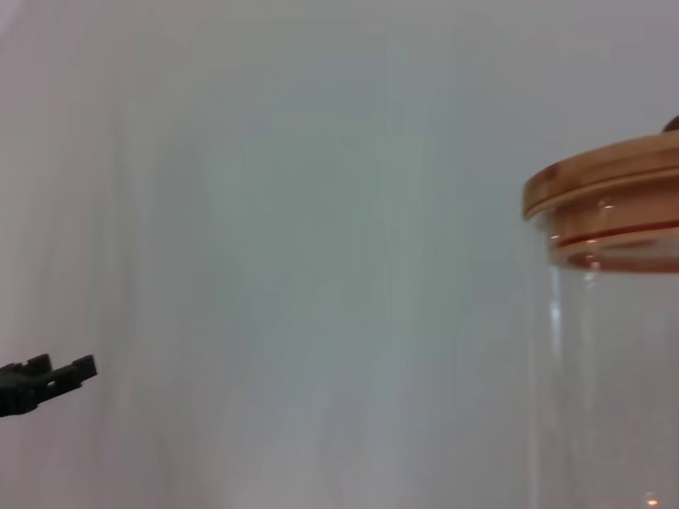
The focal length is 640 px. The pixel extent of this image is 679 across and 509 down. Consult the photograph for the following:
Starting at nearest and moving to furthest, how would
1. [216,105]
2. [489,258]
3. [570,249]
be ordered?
[570,249] → [489,258] → [216,105]

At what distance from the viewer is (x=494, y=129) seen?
0.36 meters

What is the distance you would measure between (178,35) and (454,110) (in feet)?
0.77

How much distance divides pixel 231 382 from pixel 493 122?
23.0cm

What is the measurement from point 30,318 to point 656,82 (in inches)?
19.22

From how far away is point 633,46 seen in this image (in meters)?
0.36

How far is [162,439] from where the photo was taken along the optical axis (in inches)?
17.35

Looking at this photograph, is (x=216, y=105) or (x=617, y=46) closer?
(x=617, y=46)

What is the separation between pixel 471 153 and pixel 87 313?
0.32 metres

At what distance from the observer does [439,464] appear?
35.5cm

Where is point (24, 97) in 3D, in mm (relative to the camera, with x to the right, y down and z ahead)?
(-292, -145, 588)

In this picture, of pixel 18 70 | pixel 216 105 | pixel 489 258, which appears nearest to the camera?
pixel 489 258

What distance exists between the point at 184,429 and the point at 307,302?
5.15 inches

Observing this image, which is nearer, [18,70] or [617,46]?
[617,46]

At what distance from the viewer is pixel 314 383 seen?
38.3 centimetres

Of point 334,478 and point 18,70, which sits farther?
point 18,70

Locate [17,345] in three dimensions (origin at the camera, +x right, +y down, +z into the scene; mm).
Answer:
(-272, 73, 536)

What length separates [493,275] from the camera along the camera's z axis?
13.79 inches

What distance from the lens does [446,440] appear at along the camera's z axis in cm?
35.6

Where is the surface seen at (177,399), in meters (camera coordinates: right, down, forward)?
(-0.116, 0.097, 0.441)

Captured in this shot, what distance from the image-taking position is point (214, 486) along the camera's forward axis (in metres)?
0.42

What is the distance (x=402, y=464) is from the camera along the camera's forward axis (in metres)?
0.36

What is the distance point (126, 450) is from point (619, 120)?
378 millimetres
